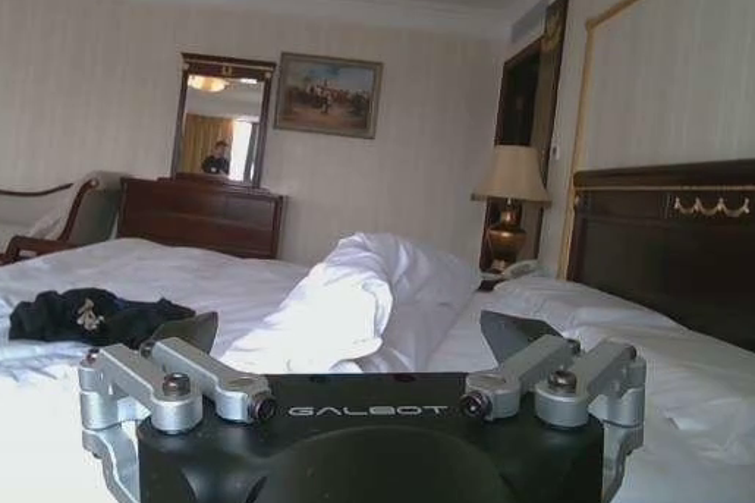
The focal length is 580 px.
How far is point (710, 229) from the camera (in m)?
1.77
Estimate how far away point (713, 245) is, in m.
1.74
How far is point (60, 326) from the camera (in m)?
1.11
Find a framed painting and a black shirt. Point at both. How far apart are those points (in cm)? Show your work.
Framed painting: at (327, 96), depth ≈ 443.3 cm
Black shirt: at (214, 164), depth ≈ 443.7 cm
Offset across the image ≈ 101.2 cm
Depth offset = 443.7 - 443.3 = 0.4 cm
Total distance = √(offset across the image² + depth offset²) = √(101.2² + 0.4²) = 101.2 cm
